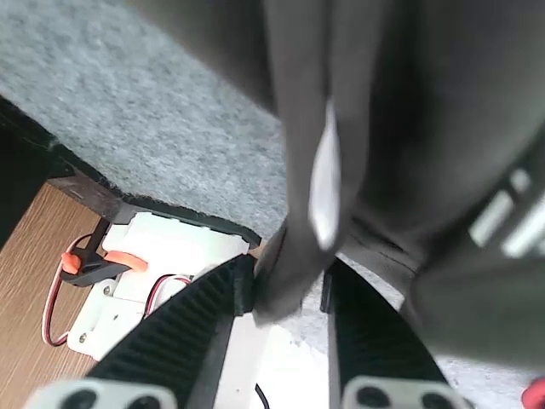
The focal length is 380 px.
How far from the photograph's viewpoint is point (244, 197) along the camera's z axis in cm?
15.1

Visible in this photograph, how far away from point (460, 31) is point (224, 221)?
5.03 inches

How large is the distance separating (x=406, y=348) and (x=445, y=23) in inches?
2.75

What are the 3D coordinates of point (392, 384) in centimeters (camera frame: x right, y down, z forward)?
(2.2, 3.5, 7.5)

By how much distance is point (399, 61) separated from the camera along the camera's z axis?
7.8 centimetres

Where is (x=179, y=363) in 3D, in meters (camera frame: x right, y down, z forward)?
(-0.022, 0.035, 0.084)

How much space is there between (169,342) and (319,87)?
6.8cm

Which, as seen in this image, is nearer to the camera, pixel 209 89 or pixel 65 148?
pixel 209 89

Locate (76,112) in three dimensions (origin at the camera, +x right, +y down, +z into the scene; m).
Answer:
(-0.069, -0.031, 0.131)

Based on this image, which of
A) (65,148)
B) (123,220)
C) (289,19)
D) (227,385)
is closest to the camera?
(289,19)

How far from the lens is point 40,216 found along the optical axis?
298 mm

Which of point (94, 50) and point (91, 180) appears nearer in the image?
point (94, 50)

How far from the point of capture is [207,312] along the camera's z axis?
0.335 ft

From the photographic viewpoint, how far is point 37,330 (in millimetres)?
295

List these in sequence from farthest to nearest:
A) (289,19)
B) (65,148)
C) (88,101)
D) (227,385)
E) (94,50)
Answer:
1. (227,385)
2. (65,148)
3. (88,101)
4. (94,50)
5. (289,19)

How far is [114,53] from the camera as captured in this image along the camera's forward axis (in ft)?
0.33

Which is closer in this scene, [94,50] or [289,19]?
[289,19]

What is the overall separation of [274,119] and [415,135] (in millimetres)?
38

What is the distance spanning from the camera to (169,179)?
156mm

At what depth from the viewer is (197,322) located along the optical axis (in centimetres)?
9.8

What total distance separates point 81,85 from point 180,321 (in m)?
0.08

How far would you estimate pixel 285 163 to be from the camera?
11.9cm
